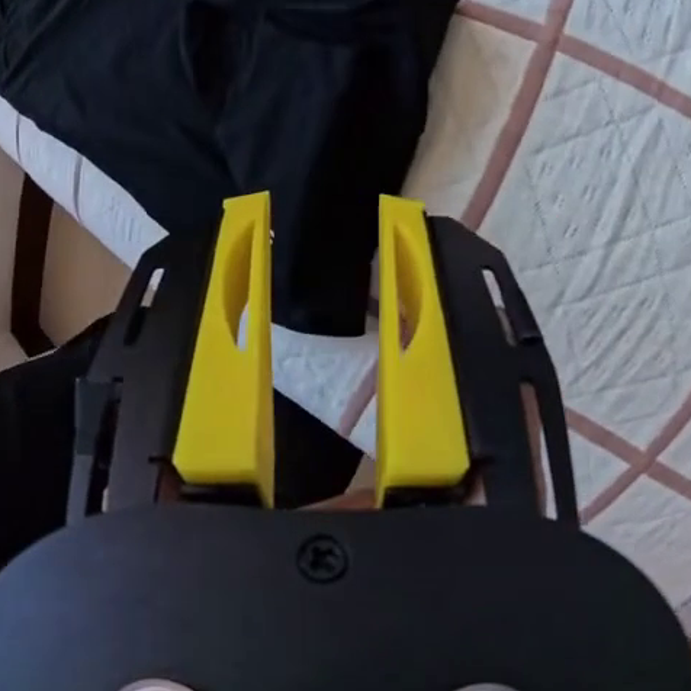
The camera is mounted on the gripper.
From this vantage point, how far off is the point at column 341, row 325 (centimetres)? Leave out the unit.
25.7
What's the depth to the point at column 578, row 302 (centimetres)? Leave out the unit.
21.1
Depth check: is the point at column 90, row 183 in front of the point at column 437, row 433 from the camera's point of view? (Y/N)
N
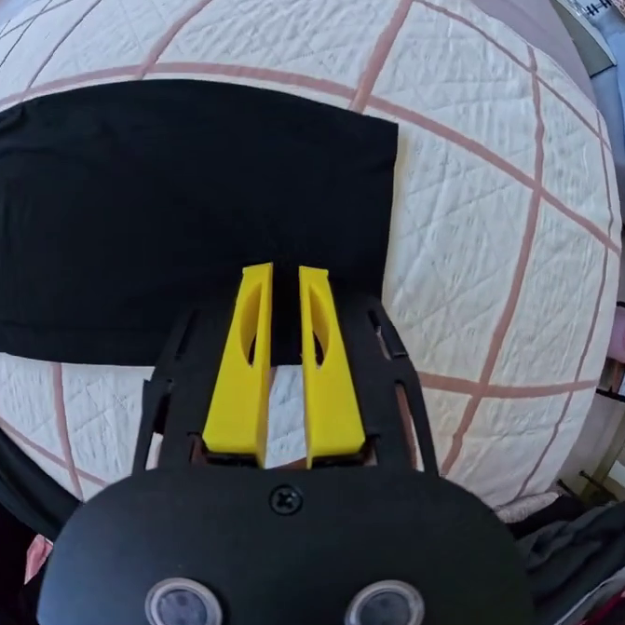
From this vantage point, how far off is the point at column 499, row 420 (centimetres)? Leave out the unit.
20.6
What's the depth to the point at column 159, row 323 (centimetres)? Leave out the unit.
15.4
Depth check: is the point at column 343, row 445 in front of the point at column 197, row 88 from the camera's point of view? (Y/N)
Y
